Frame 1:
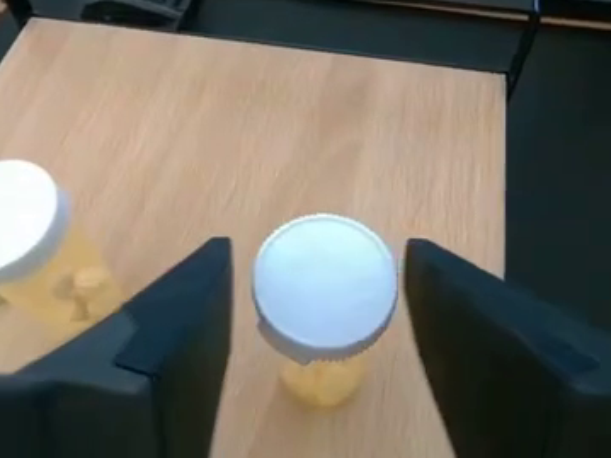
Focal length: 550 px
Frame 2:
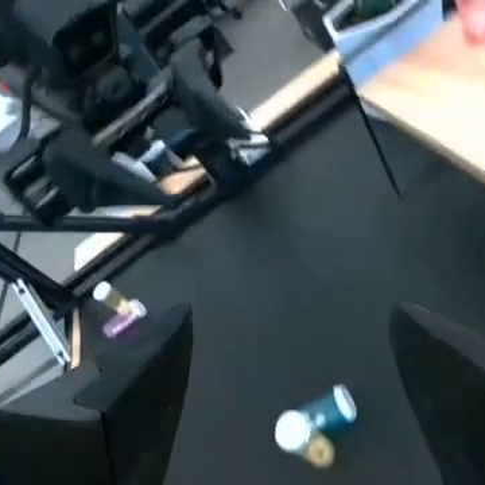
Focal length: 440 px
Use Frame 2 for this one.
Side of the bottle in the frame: right.
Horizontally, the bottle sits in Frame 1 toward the left.
